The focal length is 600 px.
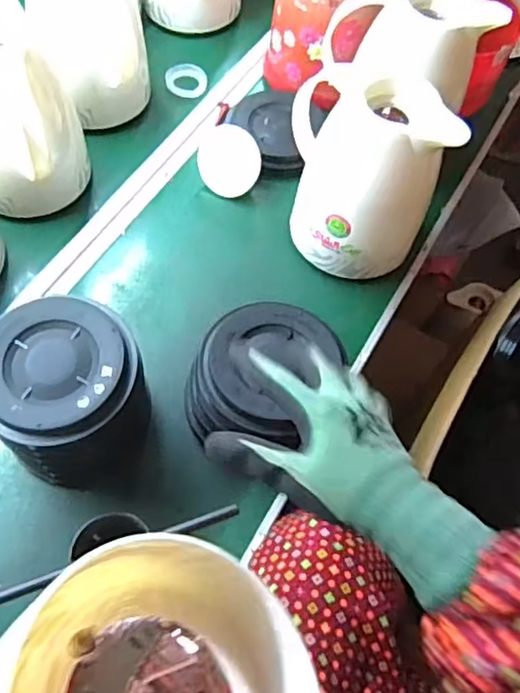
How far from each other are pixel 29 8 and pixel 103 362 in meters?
0.501

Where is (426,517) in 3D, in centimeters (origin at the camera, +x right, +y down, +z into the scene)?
(9.8, 10.2, 36.1)

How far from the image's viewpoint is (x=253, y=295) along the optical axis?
0.746 m

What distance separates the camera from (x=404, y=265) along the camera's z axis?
2.562ft

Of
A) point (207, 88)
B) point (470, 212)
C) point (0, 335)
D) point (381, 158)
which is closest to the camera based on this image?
point (0, 335)

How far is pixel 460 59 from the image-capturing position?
73.2cm

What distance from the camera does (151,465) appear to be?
2.037 feet

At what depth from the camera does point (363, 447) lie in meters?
0.386

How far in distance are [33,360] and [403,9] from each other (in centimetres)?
57.6

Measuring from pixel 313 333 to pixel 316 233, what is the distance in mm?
169

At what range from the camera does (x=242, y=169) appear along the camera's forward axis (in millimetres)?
791

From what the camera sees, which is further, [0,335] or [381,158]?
[381,158]

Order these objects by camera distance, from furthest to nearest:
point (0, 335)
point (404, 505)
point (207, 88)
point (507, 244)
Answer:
point (507, 244) → point (207, 88) → point (0, 335) → point (404, 505)

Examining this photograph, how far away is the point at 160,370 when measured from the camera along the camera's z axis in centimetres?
67.7

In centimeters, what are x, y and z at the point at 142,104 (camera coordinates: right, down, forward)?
(-17.0, -34.6, 86.7)

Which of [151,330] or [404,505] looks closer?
[404,505]

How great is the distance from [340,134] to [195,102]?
32.8 cm

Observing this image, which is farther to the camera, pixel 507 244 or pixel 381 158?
pixel 507 244

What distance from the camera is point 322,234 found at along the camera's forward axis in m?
0.716

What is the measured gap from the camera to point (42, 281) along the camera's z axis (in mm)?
721

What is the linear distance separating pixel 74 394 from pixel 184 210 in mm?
369

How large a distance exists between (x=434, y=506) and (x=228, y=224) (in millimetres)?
520

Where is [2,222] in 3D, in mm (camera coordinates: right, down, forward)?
(-318, -152, 727)
